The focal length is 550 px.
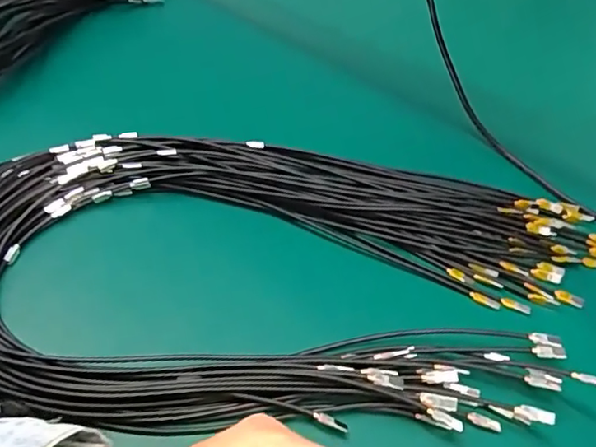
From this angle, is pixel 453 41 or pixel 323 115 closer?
pixel 323 115

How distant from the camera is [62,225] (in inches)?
18.99

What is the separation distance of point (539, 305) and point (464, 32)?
640mm

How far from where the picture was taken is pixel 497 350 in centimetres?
40.8

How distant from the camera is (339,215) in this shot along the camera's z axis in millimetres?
493

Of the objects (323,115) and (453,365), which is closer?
(453,365)

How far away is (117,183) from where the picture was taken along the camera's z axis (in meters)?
0.504

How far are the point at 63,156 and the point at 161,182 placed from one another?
0.314 ft

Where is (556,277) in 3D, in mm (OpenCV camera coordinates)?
(220, 46, 475)

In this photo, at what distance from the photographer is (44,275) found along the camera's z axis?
0.456 m

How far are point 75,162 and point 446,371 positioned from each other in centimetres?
37.1

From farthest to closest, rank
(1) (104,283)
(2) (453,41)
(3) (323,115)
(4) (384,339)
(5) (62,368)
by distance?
(2) (453,41), (3) (323,115), (1) (104,283), (4) (384,339), (5) (62,368)

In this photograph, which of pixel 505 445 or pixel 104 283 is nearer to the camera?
pixel 505 445

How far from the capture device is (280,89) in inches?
28.99

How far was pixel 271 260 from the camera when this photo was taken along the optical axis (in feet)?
1.612

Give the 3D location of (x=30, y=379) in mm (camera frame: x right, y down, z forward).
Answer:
(-181, 105, 371)

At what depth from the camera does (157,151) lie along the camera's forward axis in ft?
1.718

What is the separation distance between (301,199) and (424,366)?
0.180 metres

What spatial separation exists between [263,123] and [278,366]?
1.417ft

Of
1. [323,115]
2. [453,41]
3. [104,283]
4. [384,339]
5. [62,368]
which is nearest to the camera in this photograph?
[62,368]

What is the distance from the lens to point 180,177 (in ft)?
1.672

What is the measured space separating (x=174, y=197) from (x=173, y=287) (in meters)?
0.089

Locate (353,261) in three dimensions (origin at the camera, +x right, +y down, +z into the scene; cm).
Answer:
(4.8, 3.3, 48.4)
